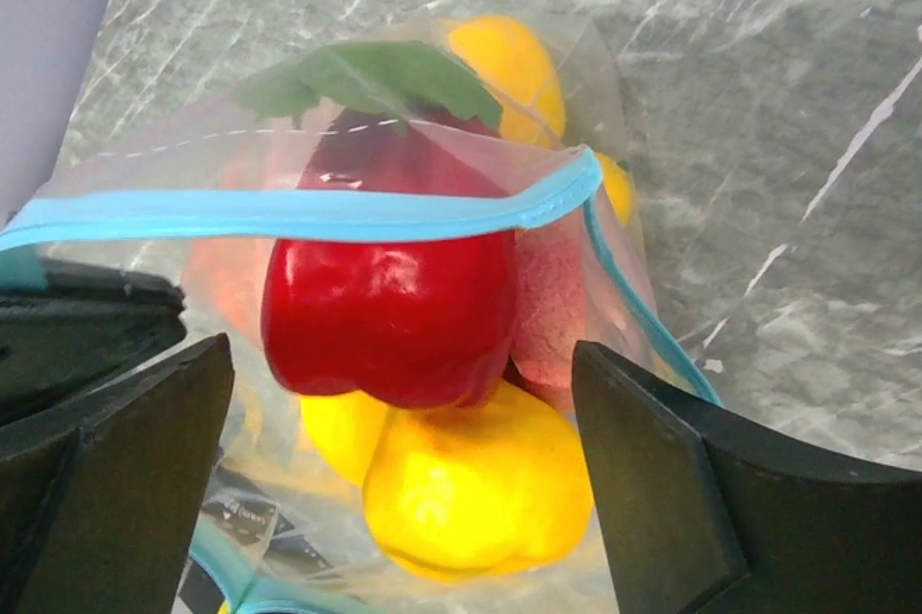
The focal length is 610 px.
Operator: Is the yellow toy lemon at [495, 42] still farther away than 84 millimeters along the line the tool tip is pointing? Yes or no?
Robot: yes
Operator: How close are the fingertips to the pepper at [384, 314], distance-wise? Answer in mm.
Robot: approx 11 millimeters
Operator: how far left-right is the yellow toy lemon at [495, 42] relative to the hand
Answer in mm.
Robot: It comes to 34 millimeters right.
